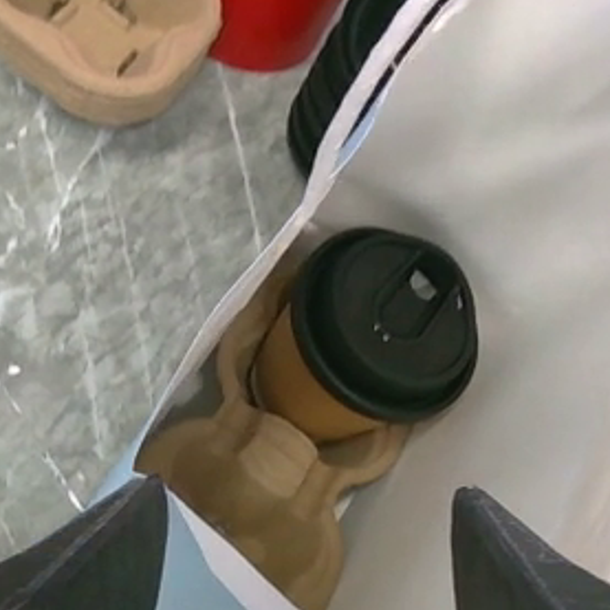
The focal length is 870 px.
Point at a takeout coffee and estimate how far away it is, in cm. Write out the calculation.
Location: (371, 349)
Opposite edges: (289, 301), (466, 387)
Apparent span = sqrt((466 - 289)^2 + (387 - 301)^2) = 197 px
True span: about 8.3 cm
Depth = focal length * true span / apparent span = 870 * 8.3 / 197 = 36.7 cm
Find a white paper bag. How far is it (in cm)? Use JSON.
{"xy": [507, 150], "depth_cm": 32.2}
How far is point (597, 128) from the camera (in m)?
0.30
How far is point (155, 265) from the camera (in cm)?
46.0
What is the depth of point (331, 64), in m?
0.44
